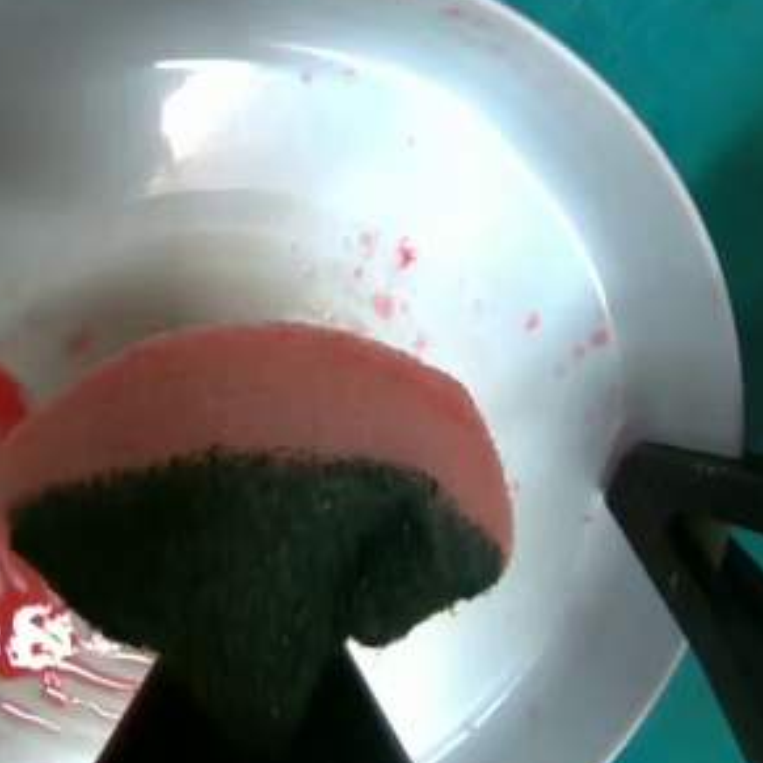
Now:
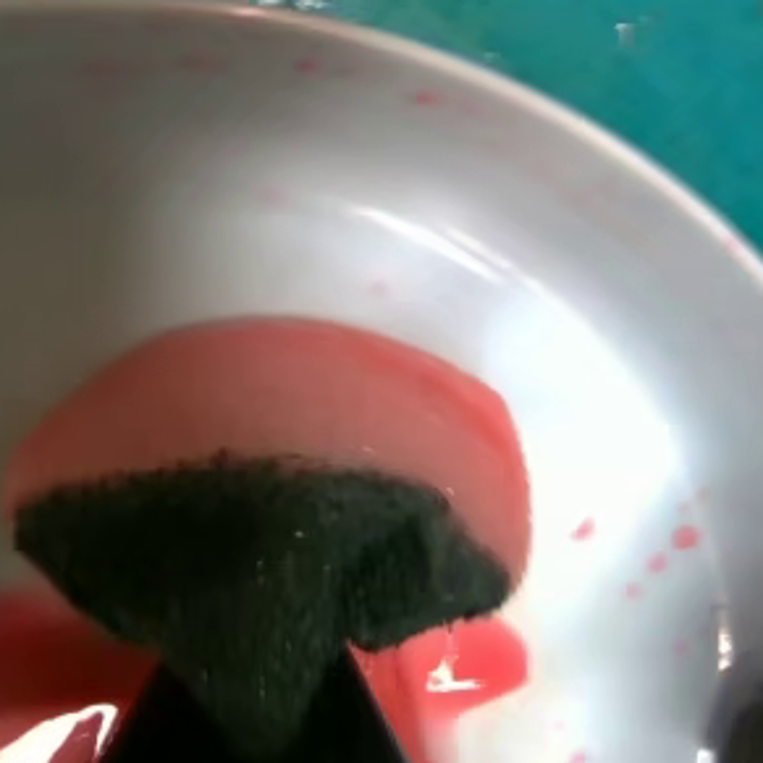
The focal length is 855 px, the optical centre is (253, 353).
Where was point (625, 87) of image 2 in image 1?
[583, 21]
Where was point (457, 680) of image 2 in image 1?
hidden
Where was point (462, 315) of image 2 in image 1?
[462, 164]
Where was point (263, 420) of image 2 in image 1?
moved
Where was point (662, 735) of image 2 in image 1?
[572, 475]
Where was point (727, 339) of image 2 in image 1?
[635, 200]
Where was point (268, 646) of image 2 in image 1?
on the gripper
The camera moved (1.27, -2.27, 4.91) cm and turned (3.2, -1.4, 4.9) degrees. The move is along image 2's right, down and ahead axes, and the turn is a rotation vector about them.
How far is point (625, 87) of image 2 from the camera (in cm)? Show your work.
In image 1: (583, 21)
Lens distortion: small
Without the rotation = (583, 21) rotated by (-3.2, 1.4, -4.9) degrees = (573, 45)
Disparity in x = 573 - 625 = -52 px
Pixels from centre = 573 - 253 = 320 px
Depth = (focal length * move right - pixels from centre * move ahead) / disparity = (855 * 1.27 - 320 * 4.91) / (-52) = (1085.85 - 1571.2) / (-52) = -485.35 / (-52) = 9.3 cm
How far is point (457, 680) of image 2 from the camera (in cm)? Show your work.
In image 1: hidden, so can't triangulate
Depth ≈ 10.6 cm
